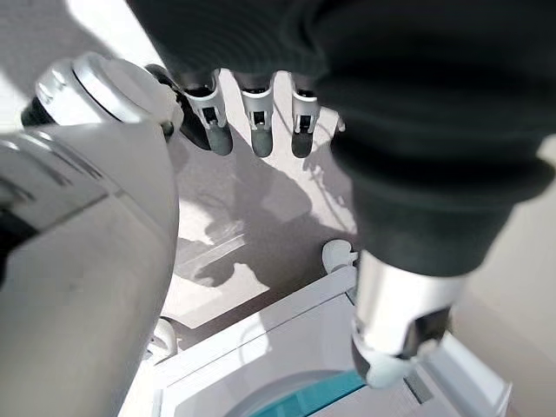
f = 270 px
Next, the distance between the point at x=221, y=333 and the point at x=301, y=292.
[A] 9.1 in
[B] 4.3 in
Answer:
A
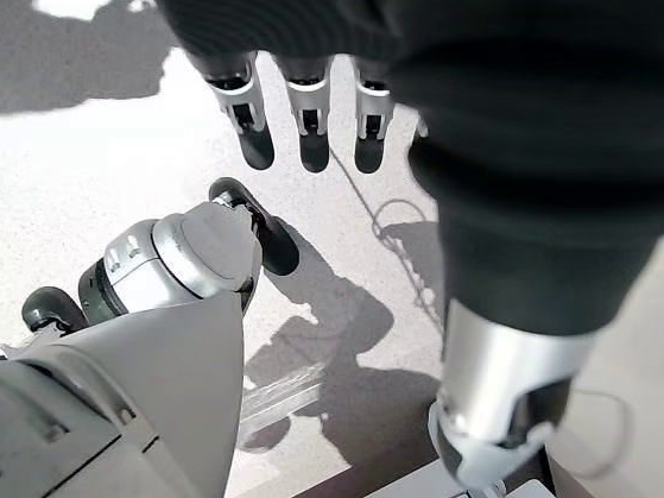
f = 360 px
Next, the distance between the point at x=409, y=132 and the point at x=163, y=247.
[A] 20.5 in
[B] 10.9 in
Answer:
A
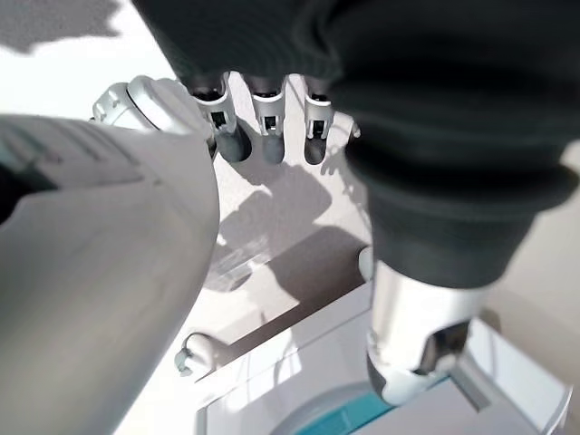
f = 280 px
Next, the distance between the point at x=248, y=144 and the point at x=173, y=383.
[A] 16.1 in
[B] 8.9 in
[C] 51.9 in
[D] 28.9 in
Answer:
D
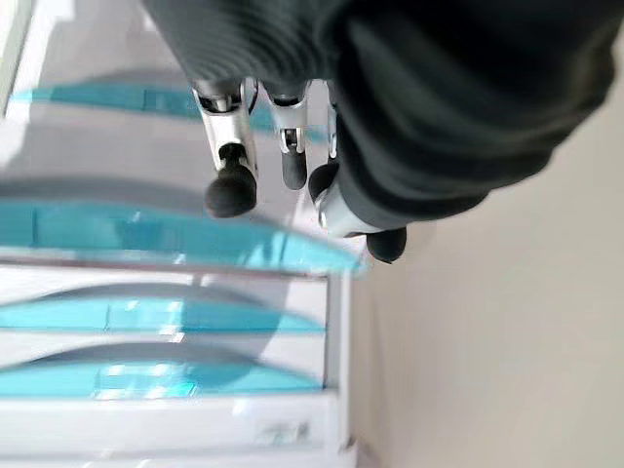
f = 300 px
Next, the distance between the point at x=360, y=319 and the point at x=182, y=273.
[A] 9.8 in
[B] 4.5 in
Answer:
A
